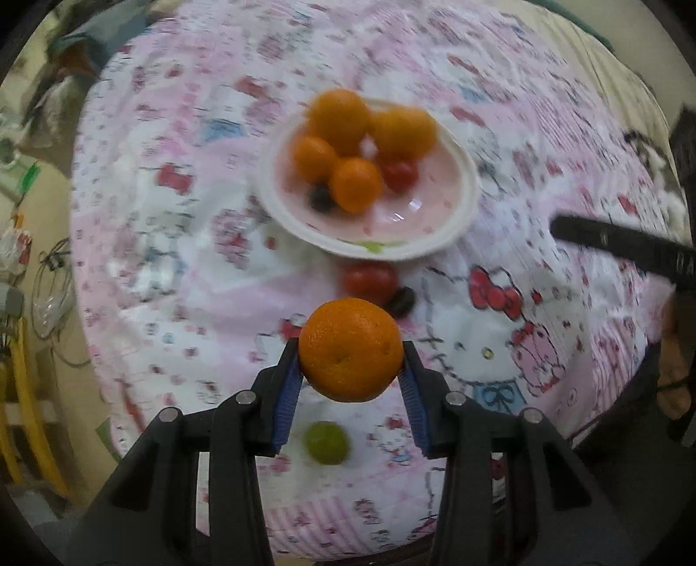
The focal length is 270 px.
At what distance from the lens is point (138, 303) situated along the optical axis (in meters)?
0.166

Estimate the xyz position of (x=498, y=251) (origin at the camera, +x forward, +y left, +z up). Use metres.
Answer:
(0.210, -0.132, 0.025)

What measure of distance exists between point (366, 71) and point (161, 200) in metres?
0.287

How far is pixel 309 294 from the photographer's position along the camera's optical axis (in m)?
0.196

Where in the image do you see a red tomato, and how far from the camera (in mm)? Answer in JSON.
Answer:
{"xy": [400, 173], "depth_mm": 212}

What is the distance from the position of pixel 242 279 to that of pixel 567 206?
0.364 m

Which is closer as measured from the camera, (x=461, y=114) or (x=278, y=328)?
(x=278, y=328)

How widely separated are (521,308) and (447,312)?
0.070 metres

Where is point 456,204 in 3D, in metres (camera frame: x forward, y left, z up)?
(0.213, -0.092, 0.065)

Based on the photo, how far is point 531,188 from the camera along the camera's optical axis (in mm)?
250

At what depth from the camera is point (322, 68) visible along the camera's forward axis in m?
0.256

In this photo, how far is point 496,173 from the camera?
0.766 ft

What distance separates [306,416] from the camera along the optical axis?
16.6 centimetres

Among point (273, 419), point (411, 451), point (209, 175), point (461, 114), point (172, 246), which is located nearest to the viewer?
point (273, 419)

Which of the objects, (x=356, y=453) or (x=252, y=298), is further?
(x=252, y=298)

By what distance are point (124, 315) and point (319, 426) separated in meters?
0.179

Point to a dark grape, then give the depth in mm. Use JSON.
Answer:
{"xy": [402, 300], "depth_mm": 188}

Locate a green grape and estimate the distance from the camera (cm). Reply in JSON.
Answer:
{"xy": [326, 441], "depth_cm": 14.4}

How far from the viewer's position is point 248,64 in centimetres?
27.6

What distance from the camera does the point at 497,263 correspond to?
20.8 cm
